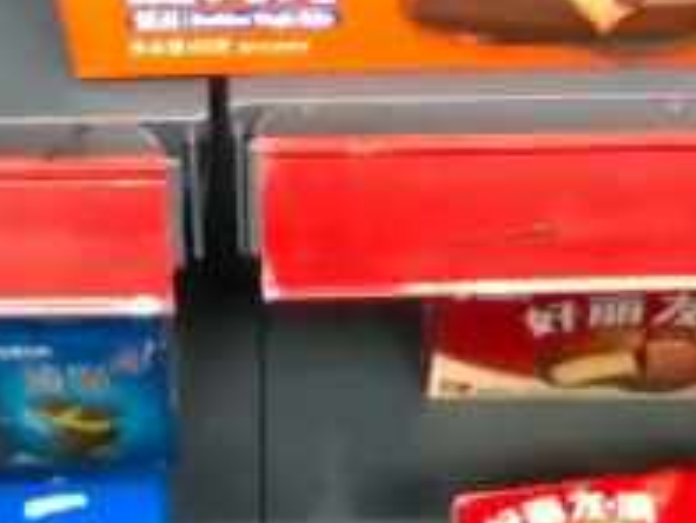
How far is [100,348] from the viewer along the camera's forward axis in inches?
22.81

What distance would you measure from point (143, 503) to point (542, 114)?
32.1 centimetres

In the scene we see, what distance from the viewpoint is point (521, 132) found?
11.28 inches

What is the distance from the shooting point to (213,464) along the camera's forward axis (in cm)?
68.7

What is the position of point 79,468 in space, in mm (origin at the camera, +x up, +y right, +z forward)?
(-99, -129, 547)

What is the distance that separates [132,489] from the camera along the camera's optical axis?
0.536 metres

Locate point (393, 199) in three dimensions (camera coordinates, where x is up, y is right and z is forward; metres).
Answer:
(0.015, 0.011, 0.288)

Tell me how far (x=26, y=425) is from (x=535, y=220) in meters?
0.411

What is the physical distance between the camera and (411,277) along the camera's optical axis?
0.983 ft

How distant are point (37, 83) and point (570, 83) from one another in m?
0.132

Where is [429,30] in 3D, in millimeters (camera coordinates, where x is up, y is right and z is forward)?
(56, 19, 280)

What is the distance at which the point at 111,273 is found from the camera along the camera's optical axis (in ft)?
0.956

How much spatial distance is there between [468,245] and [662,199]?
0.050 meters

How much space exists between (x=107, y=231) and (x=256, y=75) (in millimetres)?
54

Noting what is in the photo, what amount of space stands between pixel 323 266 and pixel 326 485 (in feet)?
1.330

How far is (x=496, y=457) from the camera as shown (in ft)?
2.275

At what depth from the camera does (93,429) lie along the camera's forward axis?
62.5 centimetres

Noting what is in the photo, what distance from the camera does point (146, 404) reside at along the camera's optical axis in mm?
611
